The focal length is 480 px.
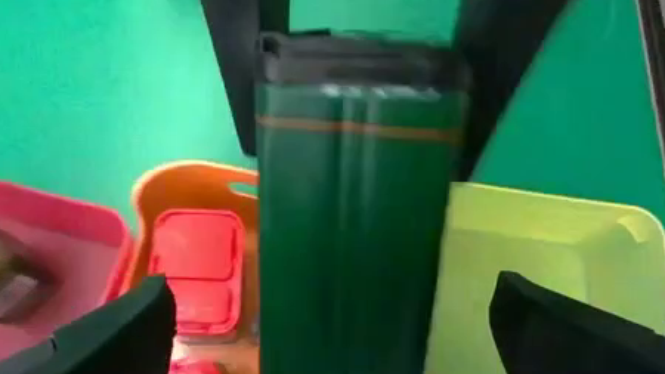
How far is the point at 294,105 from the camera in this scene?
2.55 inches

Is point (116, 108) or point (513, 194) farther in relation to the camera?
point (116, 108)

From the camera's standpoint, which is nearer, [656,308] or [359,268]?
[359,268]

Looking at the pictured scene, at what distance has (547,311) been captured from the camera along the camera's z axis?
0.286 ft

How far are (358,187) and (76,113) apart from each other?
35.0 cm

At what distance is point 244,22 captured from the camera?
0.232 ft

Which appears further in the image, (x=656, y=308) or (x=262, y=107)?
(x=656, y=308)

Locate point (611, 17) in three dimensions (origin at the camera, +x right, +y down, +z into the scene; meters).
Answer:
(0.256, -0.156, 0.475)

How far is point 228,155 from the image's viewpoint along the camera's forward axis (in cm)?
35.8

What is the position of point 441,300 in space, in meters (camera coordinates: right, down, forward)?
(0.076, 0.081, 0.344)

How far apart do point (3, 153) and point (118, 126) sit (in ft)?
0.276

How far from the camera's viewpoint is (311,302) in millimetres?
74

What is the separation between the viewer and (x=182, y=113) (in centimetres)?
36.4

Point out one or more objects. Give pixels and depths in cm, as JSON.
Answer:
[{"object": "dark green spice tin", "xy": [356, 243], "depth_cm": 7.0}]

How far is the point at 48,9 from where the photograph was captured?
1.241ft

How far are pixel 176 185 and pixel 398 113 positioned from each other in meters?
0.230

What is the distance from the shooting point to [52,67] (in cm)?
36.0

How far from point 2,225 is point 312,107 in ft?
1.068
